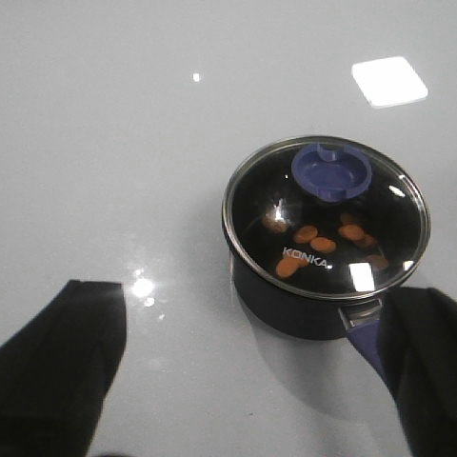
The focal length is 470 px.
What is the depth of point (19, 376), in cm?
7.4
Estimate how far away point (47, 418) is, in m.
0.069
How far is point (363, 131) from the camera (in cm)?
58.3
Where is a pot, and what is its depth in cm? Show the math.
Pixel: (361, 232)
Edge pixels: (221, 208), (411, 273)
Size in the image = sqrt((411 - 221)**2 + (273 - 208)**2) = 201 px
Real size ~ 15.9 cm
Distance = focal length * real size / size in the image = 470 * 15.9 / 201 = 37.2 cm
